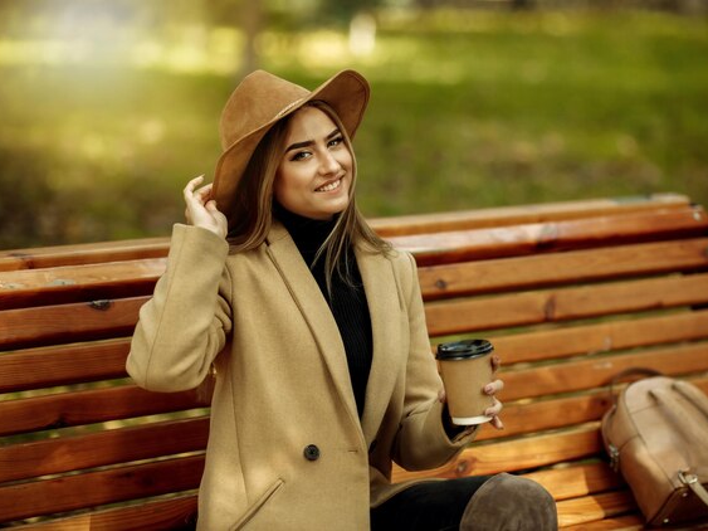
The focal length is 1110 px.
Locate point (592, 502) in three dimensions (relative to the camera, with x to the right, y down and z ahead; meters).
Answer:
(0.80, 0.79, 3.70)

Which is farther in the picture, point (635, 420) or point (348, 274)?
point (635, 420)

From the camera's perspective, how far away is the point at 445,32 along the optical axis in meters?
21.5

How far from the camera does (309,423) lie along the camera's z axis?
2855 mm

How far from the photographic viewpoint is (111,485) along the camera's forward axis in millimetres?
3192

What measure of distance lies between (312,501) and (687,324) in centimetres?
184

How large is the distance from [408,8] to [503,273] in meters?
20.5

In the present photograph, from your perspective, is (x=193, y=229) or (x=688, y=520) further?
(x=688, y=520)

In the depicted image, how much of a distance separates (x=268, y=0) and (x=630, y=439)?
37.2 feet

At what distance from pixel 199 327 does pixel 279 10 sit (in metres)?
13.4

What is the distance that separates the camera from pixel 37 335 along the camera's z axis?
10.1ft

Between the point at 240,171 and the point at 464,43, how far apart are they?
17.1m

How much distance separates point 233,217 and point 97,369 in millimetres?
607

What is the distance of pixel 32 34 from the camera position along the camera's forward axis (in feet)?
40.7

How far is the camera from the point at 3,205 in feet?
24.7

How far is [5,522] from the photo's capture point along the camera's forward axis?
3.07 m

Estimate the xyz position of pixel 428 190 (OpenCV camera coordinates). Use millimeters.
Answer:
(608, -613, 9079)

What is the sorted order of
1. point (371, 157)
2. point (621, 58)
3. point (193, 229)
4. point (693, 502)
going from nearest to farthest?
point (193, 229), point (693, 502), point (371, 157), point (621, 58)

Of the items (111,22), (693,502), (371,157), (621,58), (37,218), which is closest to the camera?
(693,502)

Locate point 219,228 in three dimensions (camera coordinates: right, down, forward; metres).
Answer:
(-0.34, -0.09, 2.79)

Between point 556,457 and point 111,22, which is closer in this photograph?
point 556,457

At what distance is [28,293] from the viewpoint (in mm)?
3089

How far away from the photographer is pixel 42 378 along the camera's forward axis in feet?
10.1
